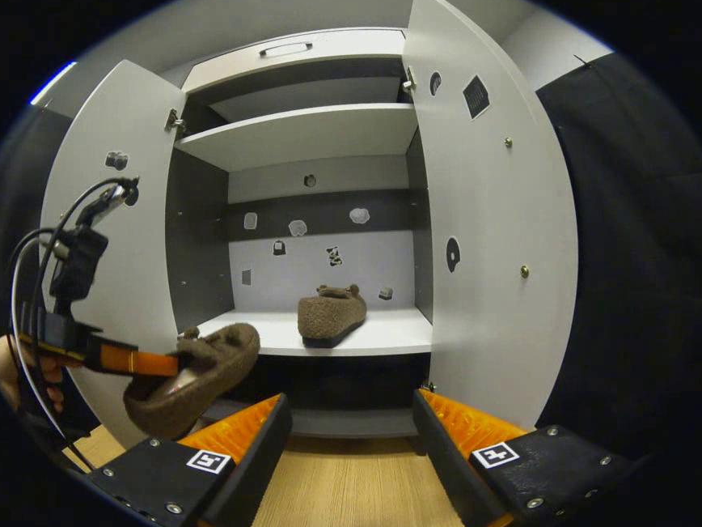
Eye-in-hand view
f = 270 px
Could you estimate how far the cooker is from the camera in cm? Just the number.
Not found
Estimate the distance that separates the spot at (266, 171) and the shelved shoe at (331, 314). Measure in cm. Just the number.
52.6
